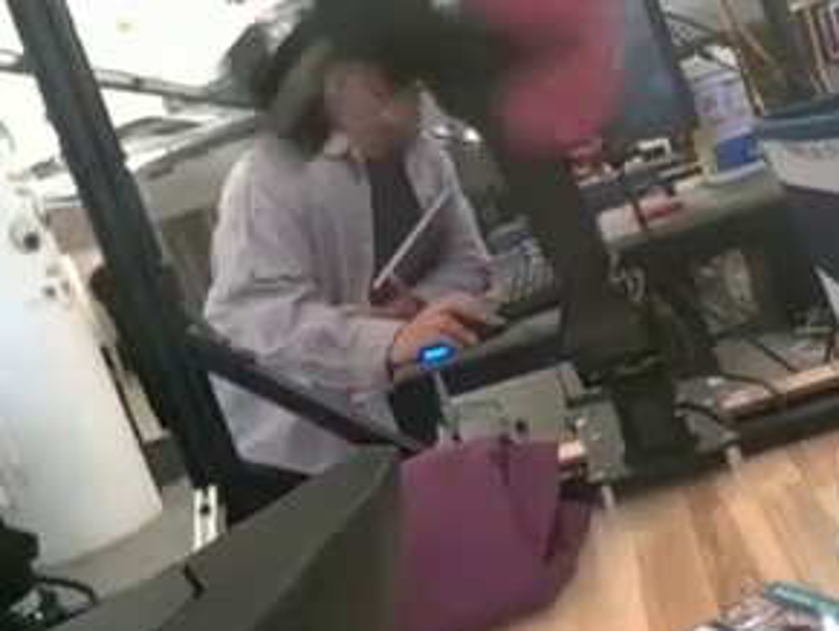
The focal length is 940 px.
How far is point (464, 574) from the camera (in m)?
0.629
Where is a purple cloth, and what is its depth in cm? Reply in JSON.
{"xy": [490, 525], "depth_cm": 64.8}
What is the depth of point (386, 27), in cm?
36.5
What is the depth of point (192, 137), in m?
4.606
